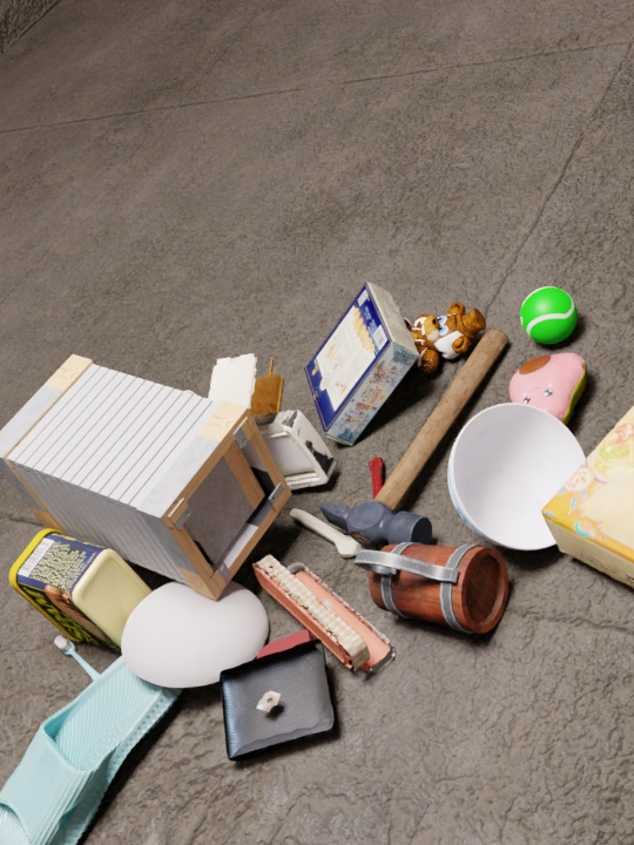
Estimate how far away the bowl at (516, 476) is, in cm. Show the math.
Endpoints: (514, 402), (514, 549)
Real size: about 14.5 cm
Size in the image = 549 - 402 = 147 px
Focal length: about 1080 px
Depth = focal length * real size / size in the image = 1080 * 14.5 / 147 = 106.5 cm
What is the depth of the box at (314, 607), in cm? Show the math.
Endpoints: (261, 559), (381, 665)
Real size: about 16.0 cm
Size in the image = sqrt((381 - 261)^2 + (665 - 559)^2) = 160 px
Depth = focal length * real size / size in the image = 1080 * 16.0 / 160 = 108.0 cm
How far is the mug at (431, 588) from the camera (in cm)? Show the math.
Endpoints: (354, 562), (506, 565)
Real size: about 14.2 cm
Size in the image = sqrt((506 - 354)^2 + (565 - 562)^2) = 152 px
Depth = focal length * real size / size in the image = 1080 * 14.2 / 152 = 100.9 cm
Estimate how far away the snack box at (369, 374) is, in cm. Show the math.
Endpoints: (400, 311), (320, 422)
Real size: about 16.3 cm
Size in the image = sqrt((400 - 320)^2 + (422 - 311)^2) = 137 px
Depth = focal length * real size / size in the image = 1080 * 16.3 / 137 = 128.5 cm
